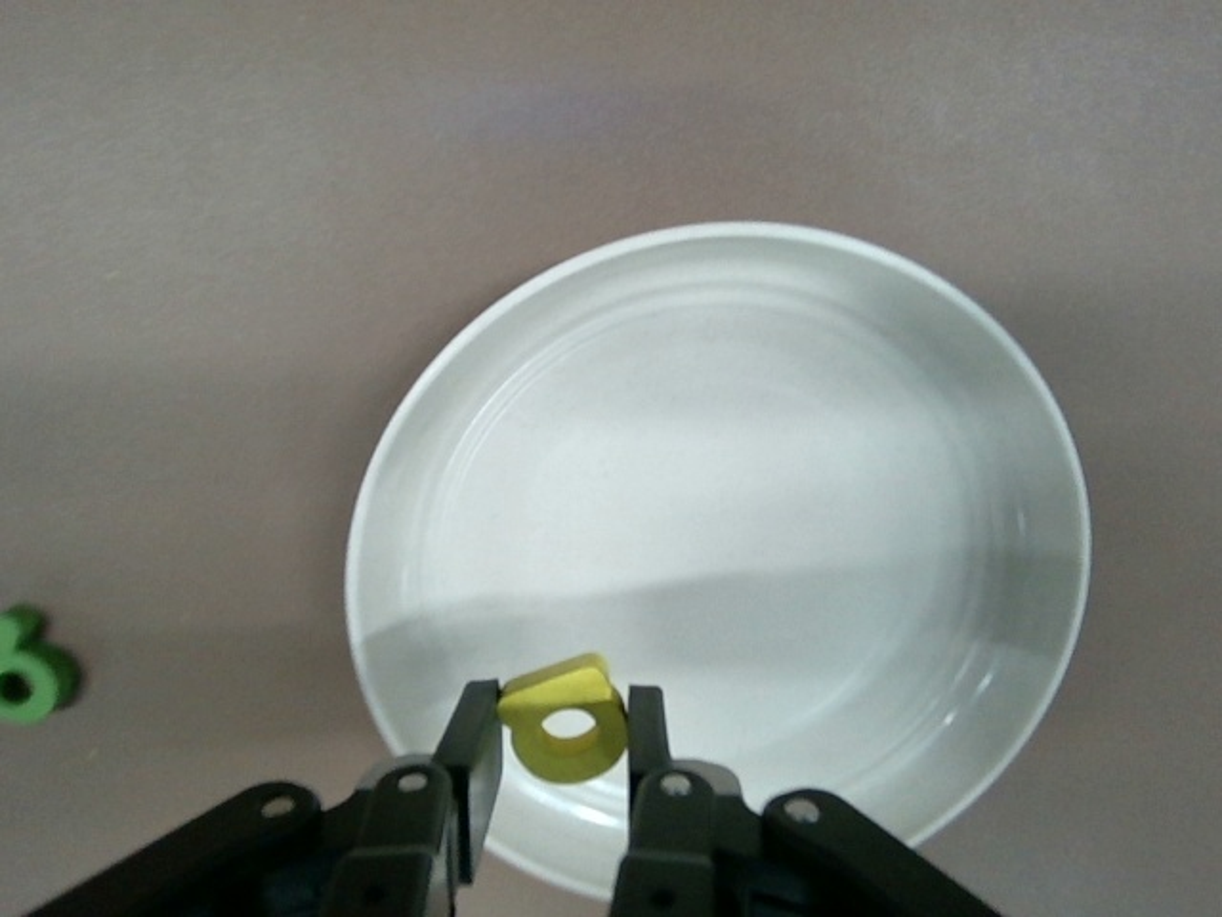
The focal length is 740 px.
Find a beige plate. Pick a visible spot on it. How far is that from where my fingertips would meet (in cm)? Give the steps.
Where the fingertips would meet: at (567, 730), depth ~ 16.4 cm
Beige plate: at (766, 497), depth ~ 21.1 cm
Ahead = object depth - fingertip depth = 21.1 - 16.4 = 4.7 cm
Right of the fingertips ~ 5.4 cm
Down from the fingertips ~ -4.9 cm
Distance = sqrt(ahead**2 + right**2 + down**2) = sqrt(4.7**2 + 5.4**2 + (-4.9)**2) = 8.7 cm
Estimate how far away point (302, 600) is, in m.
0.217
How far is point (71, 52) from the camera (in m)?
0.177
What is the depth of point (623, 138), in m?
0.188
